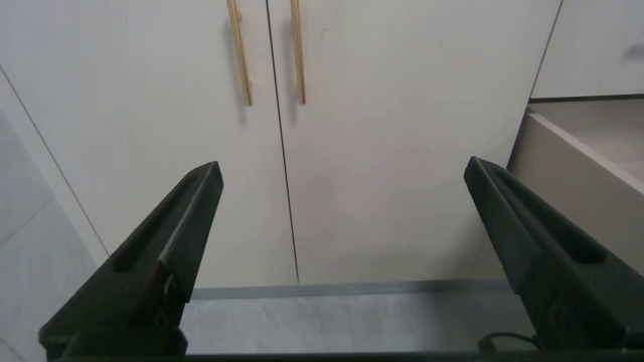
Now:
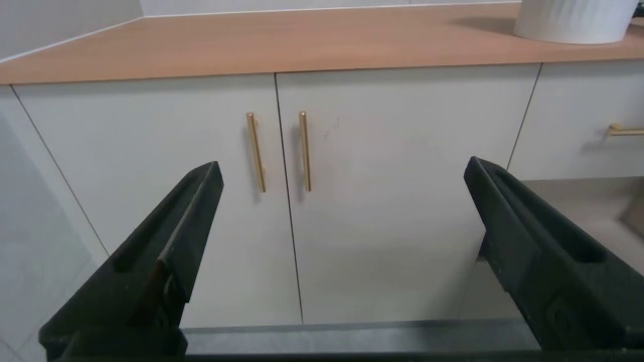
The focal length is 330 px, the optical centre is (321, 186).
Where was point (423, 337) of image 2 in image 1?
[430, 304]
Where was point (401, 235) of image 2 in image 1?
[410, 171]
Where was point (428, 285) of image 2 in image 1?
[438, 236]
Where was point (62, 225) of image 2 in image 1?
[18, 153]
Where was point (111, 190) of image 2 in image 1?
[74, 108]
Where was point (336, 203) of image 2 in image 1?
[335, 127]
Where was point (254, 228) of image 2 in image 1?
[240, 160]
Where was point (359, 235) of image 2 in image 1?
[361, 170]
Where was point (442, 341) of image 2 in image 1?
[452, 307]
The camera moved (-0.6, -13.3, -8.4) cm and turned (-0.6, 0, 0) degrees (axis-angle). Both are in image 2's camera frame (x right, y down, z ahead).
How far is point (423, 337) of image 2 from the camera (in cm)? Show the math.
Match in image 1: (430, 304)
Lens distortion: small
Corrected for the turn = (430, 304) rotated by (0.6, 0, 0) degrees = (430, 300)
Parallax in y = 300 - 337 = -37 px
Pixels from centre = 300 - 186 = 114 px
Depth = (focal length * move down - pixels from centre * move ahead) / parallax = (330 * (-13.3) - 114 * (-8.4)) / (-37) = (-4389 - (-957.6)) / (-37) = -3431.4 / (-37) = 92.7 cm
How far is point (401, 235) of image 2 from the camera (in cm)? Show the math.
Match in image 1: (410, 171)
Lens distortion: small
Corrected for the turn = (410, 171) rotated by (0.6, 0, 0) degrees = (410, 168)
Parallax in y = 168 - 235 = -67 px
Pixels from centre = 168 - 186 = -18 px
Depth = (focal length * move down - pixels from centre * move ahead) / parallax = (330 * (-13.3) - (-18) * (-8.4)) / (-67) = (-4389 - 151.2) / (-67) = -4540.2 / (-67) = 67.8 cm
